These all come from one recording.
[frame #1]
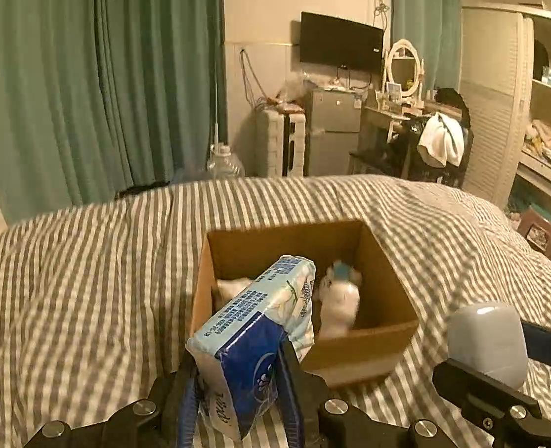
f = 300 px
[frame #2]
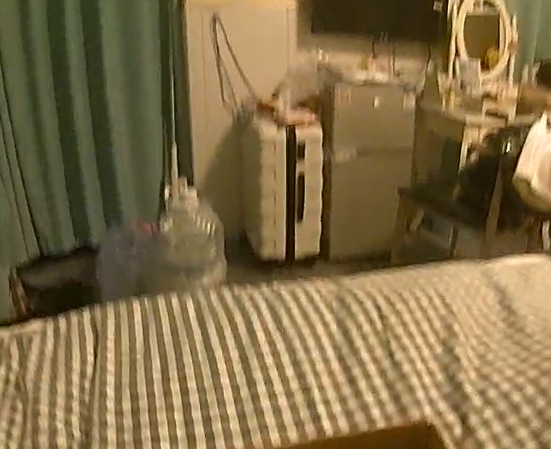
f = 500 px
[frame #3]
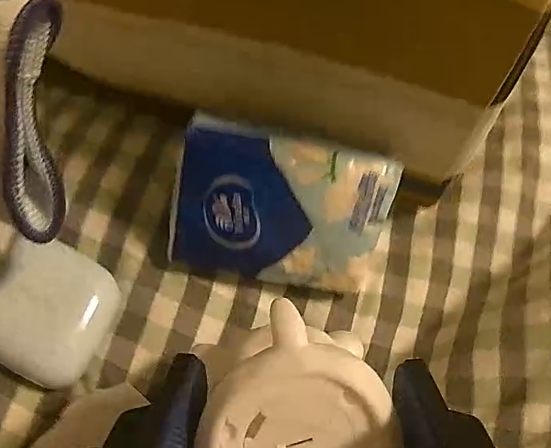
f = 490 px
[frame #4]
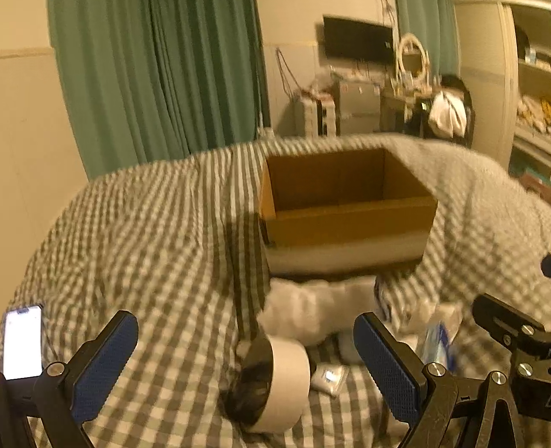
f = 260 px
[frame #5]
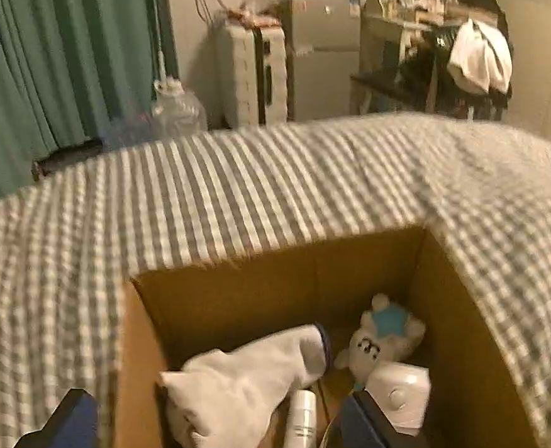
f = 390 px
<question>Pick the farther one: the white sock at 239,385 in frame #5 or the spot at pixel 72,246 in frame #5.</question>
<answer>The spot at pixel 72,246 in frame #5.</answer>
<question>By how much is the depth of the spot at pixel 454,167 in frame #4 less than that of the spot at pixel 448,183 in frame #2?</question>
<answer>142.9 cm.</answer>
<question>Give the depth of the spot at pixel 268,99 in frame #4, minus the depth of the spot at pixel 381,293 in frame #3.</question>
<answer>191.4 cm.</answer>
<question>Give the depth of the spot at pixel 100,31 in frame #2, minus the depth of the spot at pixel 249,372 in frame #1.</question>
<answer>177.4 cm.</answer>
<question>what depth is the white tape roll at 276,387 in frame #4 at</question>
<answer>14.0 cm.</answer>
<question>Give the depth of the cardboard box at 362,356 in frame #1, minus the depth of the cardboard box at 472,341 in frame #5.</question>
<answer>4.4 cm.</answer>
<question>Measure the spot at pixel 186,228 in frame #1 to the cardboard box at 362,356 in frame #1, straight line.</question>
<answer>37.8 cm.</answer>
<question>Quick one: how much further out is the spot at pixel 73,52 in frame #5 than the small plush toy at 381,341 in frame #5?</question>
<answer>140.2 cm.</answer>
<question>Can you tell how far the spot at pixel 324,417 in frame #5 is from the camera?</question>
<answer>24.4 cm.</answer>
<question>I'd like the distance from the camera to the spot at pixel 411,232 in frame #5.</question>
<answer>25.2 cm.</answer>
